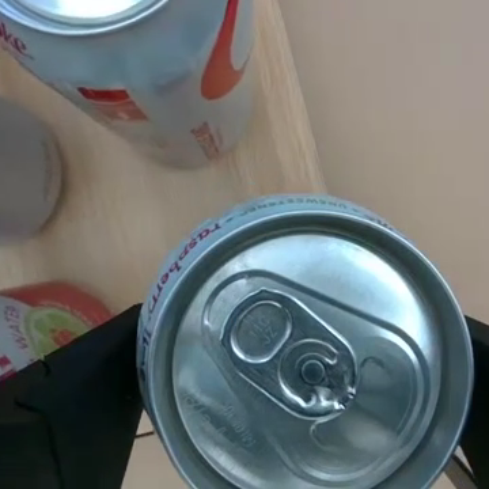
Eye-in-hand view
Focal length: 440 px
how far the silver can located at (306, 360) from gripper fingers 31 mm
